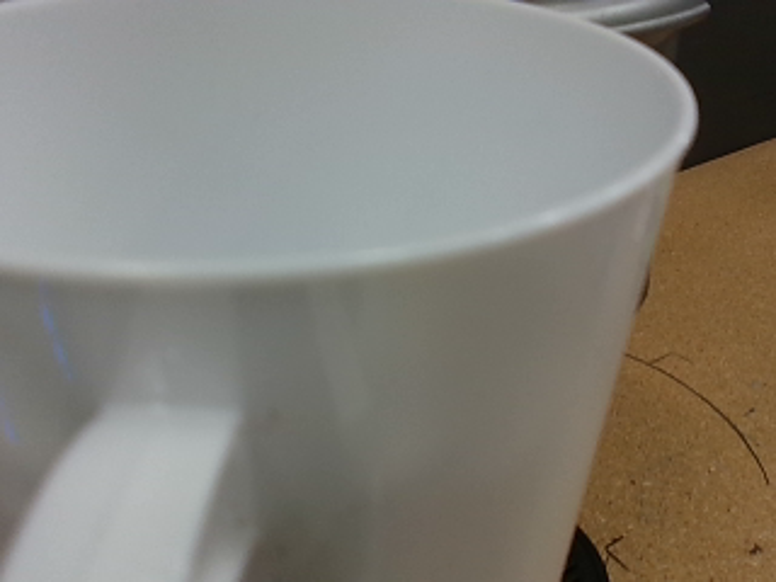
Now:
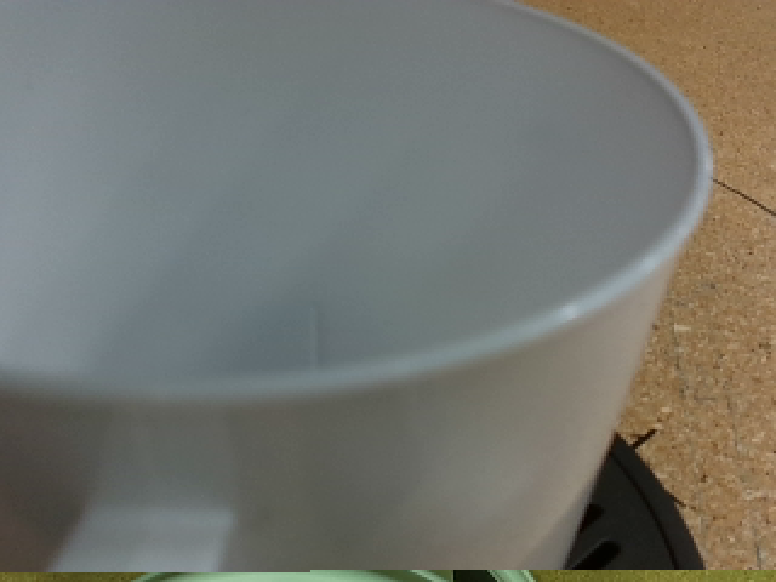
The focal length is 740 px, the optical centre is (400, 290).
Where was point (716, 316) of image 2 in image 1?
[667, 476]
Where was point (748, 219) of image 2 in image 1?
[701, 414]
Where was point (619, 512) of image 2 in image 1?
[583, 567]
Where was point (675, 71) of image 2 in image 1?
[682, 299]
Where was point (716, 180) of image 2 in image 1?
[689, 387]
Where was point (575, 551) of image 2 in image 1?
[564, 579]
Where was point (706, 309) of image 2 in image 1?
[663, 472]
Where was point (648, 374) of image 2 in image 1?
[625, 508]
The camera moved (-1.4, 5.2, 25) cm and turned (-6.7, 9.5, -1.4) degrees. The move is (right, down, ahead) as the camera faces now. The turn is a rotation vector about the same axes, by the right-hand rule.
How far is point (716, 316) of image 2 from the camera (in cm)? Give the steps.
Same point in image 1: (667, 476)
Lens distortion: small
Corrected for the turn = (667, 476) rotated by (6.7, -9.5, 1.4) degrees = (527, 385)
Shift in x = 527 − 716 = -189 px
Pixels from centre = 527 − 400 = 127 px
Depth = (focal length × move right − pixels from centre × move ahead) / shift = (740 × (-1.4) − 127 × 25) / (-189) = (-1036 − 3175) / (-189) = -4211 / (-189) = 22.3 cm
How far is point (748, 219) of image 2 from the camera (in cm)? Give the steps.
Same point in image 1: (701, 414)
Lens distortion: small
Corrected for the turn = (701, 414) rotated by (6.7, -9.5, 1.4) degrees = (561, 328)
Shift in x = 561 − 748 = -187 px
Pixels from centre = 561 − 400 = 161 px
Depth = (focal length × move right − pixels from centre × move ahead) / shift = (740 × (-1.4) − 161 × 25) / (-187) = (-1036 − 4025) / (-187) = -5061 / (-187) = 27.1 cm
